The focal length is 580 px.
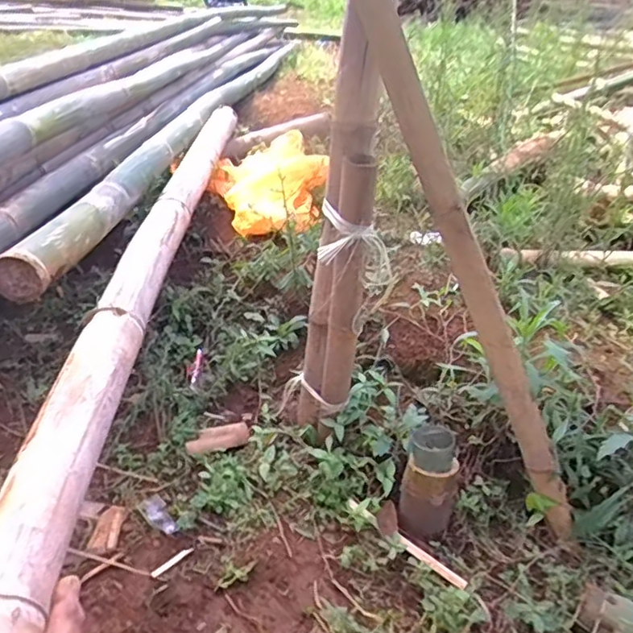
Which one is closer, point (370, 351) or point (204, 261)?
point (370, 351)

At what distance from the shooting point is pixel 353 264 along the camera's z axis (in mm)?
898

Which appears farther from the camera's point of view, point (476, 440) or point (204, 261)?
point (204, 261)

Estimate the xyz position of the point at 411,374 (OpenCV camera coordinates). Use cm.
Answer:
(20.7, 12.7, 127.6)

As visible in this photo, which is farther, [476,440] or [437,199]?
[476,440]

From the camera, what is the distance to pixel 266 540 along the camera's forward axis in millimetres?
973

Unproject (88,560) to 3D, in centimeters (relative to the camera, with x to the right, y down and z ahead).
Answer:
(-35.1, 37.6, 89.9)

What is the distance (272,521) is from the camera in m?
1.010

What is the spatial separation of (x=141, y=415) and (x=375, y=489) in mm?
485

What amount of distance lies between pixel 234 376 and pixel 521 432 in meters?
0.628

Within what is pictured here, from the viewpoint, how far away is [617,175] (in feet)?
5.958

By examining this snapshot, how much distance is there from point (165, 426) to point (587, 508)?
2.576 ft

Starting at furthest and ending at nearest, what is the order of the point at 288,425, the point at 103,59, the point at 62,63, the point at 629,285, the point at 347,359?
the point at 103,59
the point at 62,63
the point at 629,285
the point at 288,425
the point at 347,359

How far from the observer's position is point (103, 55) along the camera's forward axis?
2.381 meters

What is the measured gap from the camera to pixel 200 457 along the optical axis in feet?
3.626

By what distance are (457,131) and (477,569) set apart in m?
1.880

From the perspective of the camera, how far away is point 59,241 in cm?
100.6

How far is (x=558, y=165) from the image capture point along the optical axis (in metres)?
1.886

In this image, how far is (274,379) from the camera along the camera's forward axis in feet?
4.339

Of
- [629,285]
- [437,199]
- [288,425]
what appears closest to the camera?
[437,199]

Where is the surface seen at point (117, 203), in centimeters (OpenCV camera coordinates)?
(-43.3, -24.6, 127.0)

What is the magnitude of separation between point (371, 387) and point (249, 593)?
0.454 m

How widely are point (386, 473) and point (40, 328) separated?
37.96 inches
